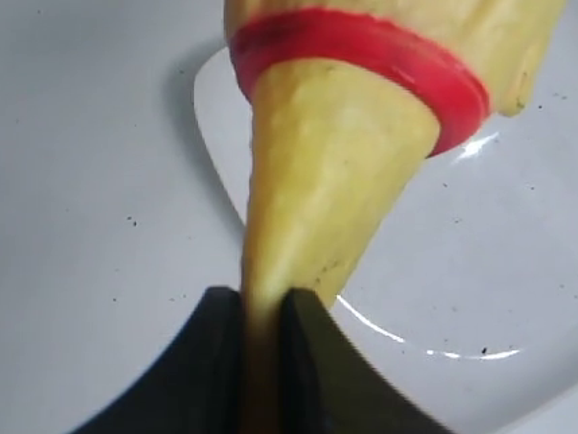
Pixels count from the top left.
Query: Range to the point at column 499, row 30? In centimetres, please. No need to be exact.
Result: approximately 12 cm
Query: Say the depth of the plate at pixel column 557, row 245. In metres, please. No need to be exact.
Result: approximately 0.36 m
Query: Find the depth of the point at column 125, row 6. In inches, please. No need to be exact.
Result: approximately 15 in
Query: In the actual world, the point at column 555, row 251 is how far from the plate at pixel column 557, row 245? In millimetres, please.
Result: approximately 3 mm
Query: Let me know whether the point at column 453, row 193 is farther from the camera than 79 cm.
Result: no
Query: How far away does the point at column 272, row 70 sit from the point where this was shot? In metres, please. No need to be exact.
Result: approximately 0.13 m
